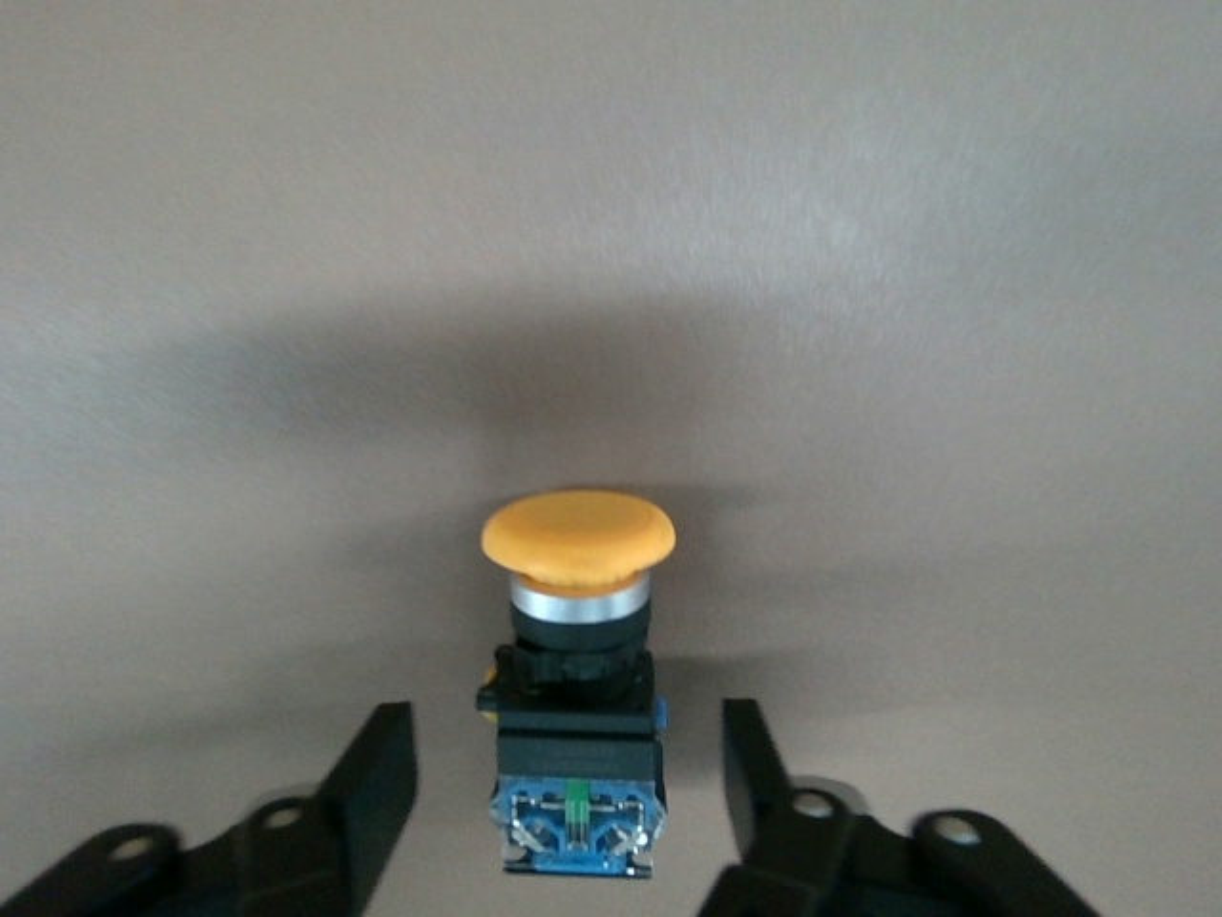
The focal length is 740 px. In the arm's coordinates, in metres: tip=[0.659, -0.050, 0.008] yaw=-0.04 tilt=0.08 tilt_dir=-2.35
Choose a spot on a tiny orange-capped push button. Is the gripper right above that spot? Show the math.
Tiny orange-capped push button: at (575, 679)
Spot straight below the gripper: (566, 730)
Error right in the picture ≈ 0.003 m
Error up in the picture ≈ 0.019 m
Picture right, in the arm's axes = (cos(yaw), sin(yaw)) = (cos(-0.04), sin(-0.04)) = (0.999, -0.040)
Picture up, in the arm's axes = (-sin(yaw), cos(yaw)) = (0.040, 0.999)
Move = error right * picture right + error up * picture up = 0.003 * (0.999, -0.040) + 0.019 * (0.040, 0.999) = (0.004, 0.019) m
Target = tip + move = (0.659, -0.050) + (0.004, 0.019) = (0.663, -0.031) m
Distance to move = sqrt(0.004^2 + 0.019^2) = 0.019 m
Lined up (within 0.02 m)? 0.019 < 0.02, so yes
